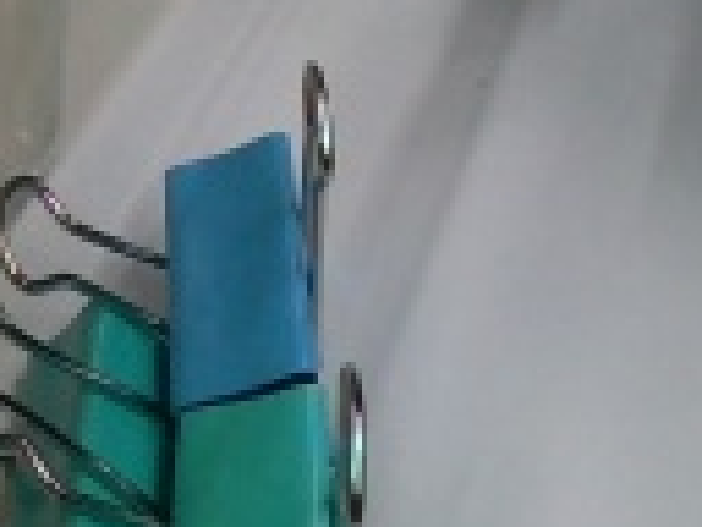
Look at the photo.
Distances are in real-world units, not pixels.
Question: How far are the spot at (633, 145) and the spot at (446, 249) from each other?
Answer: 5.0 centimeters

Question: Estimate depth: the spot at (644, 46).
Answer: 25.5 centimeters

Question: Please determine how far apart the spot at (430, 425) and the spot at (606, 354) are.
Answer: 3.5 centimeters

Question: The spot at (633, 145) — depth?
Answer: 23.5 centimeters

